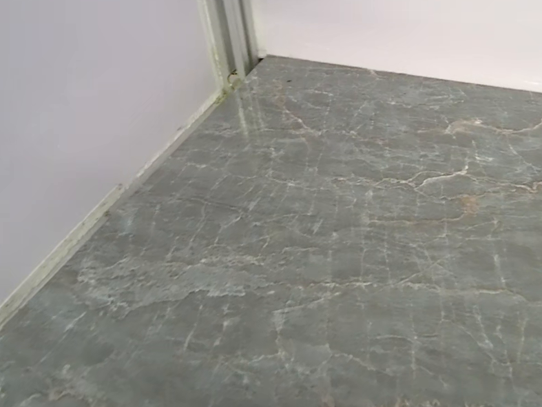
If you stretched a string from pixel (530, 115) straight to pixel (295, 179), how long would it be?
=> 19.9 centimeters
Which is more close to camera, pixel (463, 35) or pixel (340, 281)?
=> Pixel (340, 281)
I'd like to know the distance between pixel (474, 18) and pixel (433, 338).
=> 28.1 centimeters
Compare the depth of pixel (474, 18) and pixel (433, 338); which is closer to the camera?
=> Pixel (433, 338)
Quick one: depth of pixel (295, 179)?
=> 32.7 centimeters
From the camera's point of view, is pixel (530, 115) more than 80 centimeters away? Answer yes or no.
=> No
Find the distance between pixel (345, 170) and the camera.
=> 32.6 centimeters
